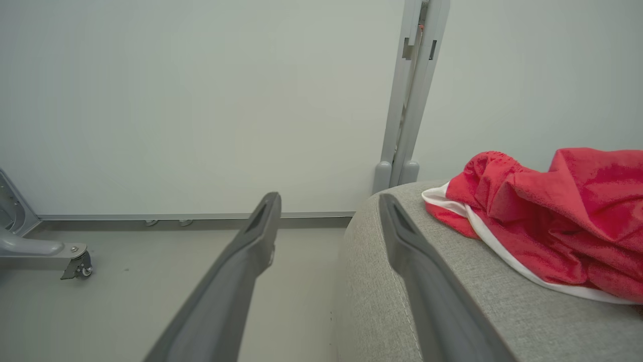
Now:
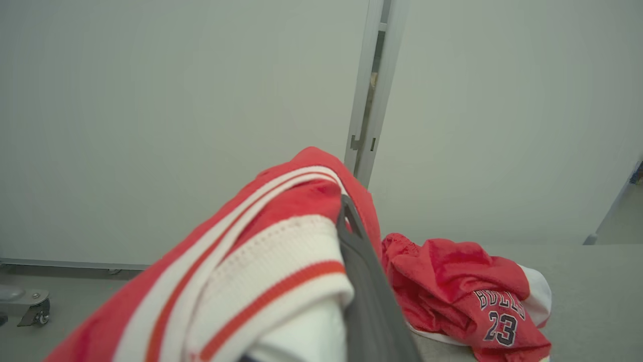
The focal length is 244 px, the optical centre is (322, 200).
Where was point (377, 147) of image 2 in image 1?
[437, 53]
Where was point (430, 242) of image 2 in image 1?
[564, 153]
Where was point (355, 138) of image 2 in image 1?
[409, 41]
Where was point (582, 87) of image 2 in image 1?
out of view
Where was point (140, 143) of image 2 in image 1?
[149, 72]
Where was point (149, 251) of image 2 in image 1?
[179, 200]
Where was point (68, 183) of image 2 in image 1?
[83, 129]
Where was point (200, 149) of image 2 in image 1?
[217, 73]
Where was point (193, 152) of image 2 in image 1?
[209, 78]
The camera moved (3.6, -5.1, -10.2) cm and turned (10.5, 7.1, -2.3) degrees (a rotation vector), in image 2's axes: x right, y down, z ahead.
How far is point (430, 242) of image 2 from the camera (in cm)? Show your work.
Same point in image 1: (564, 153)
Lens distortion: too large to triangulate
Estimated depth ≈ 33.2 cm
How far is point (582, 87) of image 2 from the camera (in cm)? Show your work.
Same point in image 1: out of view, so can't triangulate
Estimated depth ≈ 63.6 cm
